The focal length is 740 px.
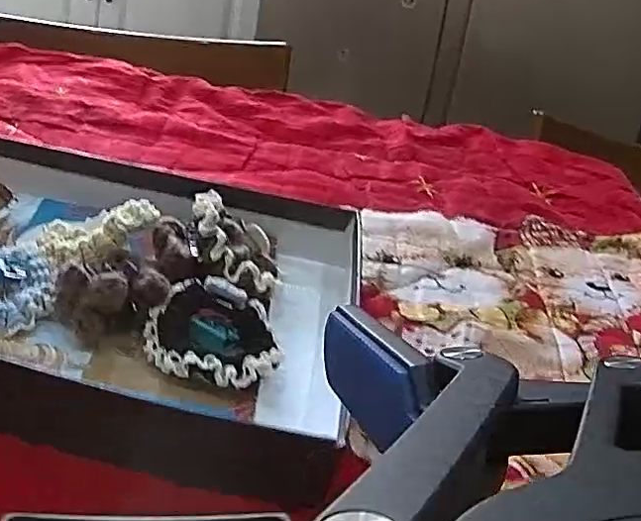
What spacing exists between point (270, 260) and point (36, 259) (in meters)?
0.14

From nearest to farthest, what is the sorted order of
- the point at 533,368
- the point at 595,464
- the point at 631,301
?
1. the point at 595,464
2. the point at 533,368
3. the point at 631,301

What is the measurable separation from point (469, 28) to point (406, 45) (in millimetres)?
141

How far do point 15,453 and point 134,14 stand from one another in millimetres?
1771

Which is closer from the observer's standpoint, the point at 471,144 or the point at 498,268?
the point at 498,268

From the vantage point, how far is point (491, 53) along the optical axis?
151.5 centimetres

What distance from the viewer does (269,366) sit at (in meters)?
0.35

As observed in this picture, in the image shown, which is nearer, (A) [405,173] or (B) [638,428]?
(B) [638,428]

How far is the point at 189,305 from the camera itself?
377mm

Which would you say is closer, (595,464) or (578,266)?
(595,464)

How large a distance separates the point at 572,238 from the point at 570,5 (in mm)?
1068

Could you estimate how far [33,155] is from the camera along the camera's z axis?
0.47 meters

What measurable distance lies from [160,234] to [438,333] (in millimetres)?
173

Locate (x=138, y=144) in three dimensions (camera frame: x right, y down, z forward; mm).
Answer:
(-150, -96, 590)

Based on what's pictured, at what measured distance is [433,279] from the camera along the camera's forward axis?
0.49 meters

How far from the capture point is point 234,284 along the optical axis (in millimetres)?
394

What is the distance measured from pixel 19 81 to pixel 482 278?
0.46m

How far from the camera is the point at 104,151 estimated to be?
1.867 feet

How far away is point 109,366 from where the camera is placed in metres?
0.35

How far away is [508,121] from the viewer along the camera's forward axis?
1578mm

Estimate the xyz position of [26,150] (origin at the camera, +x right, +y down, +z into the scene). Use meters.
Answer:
(-0.197, -0.073, 0.465)

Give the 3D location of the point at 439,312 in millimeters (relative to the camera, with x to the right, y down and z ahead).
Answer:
(74, 33, 455)

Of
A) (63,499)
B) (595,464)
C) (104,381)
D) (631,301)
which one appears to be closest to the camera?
(595,464)
